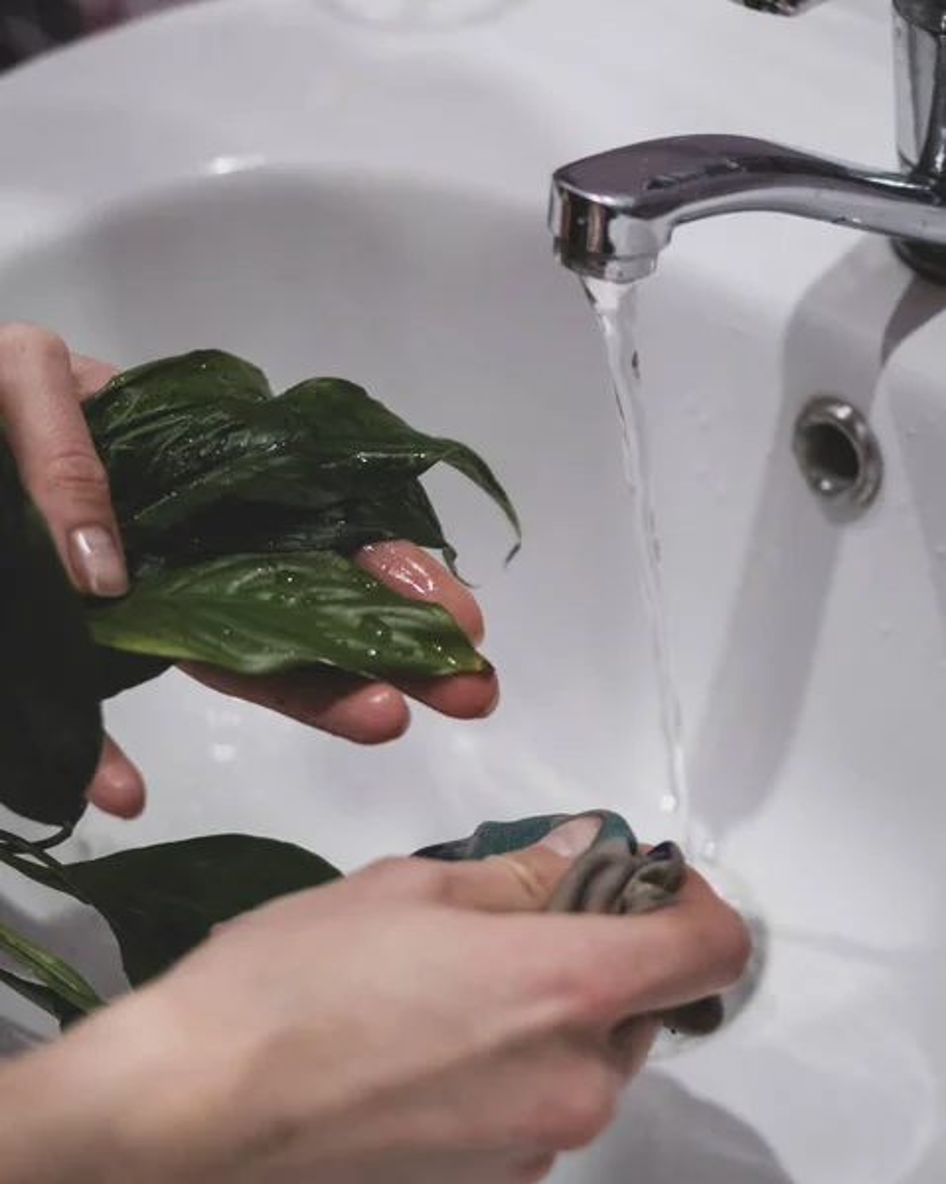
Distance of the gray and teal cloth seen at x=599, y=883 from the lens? 565 millimeters
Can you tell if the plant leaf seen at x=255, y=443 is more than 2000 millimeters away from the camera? no
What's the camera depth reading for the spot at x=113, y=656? 623 millimeters
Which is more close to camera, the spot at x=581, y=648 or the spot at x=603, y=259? the spot at x=603, y=259
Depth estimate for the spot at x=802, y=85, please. 875 millimeters
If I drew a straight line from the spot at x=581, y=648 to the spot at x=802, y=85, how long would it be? 272 millimeters
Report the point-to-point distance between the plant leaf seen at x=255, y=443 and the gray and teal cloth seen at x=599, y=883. 190 millimeters
